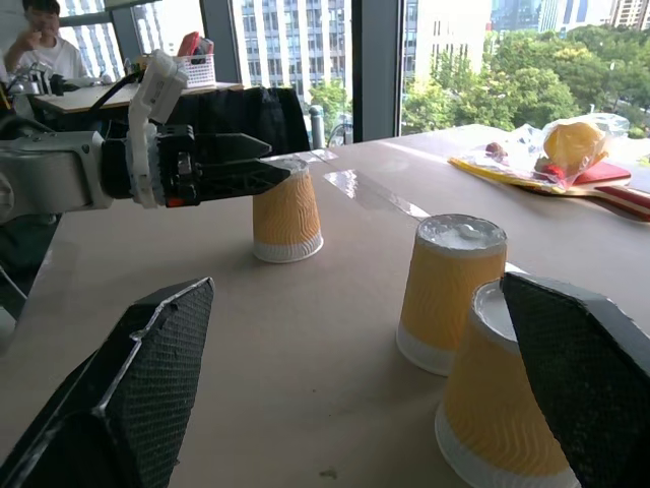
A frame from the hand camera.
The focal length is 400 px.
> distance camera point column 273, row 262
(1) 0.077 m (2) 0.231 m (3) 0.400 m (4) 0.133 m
3
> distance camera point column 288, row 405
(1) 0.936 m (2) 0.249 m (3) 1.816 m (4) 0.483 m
2
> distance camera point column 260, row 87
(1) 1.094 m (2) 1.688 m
1
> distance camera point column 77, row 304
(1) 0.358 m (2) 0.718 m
1
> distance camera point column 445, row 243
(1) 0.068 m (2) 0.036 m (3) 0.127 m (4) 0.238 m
4
